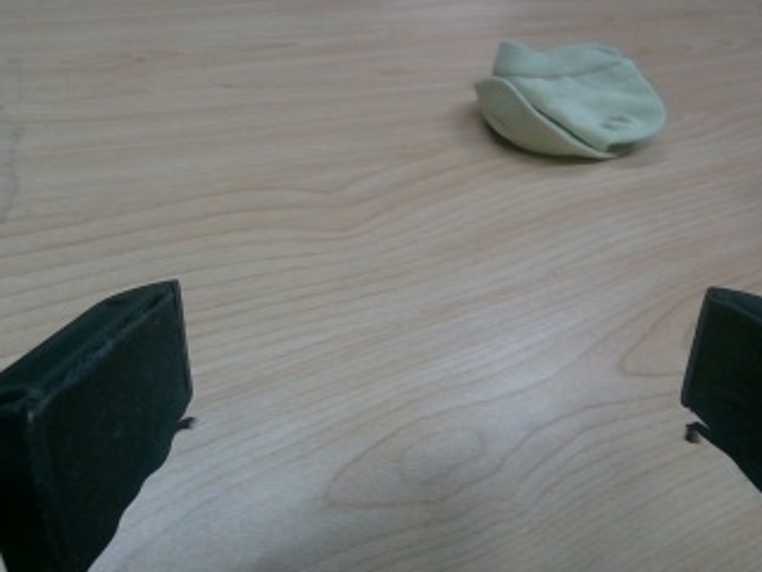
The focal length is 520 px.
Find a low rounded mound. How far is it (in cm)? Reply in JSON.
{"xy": [572, 98], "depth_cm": 27.3}
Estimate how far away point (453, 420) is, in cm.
14.3
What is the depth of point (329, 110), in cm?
27.0
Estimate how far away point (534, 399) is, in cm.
15.0
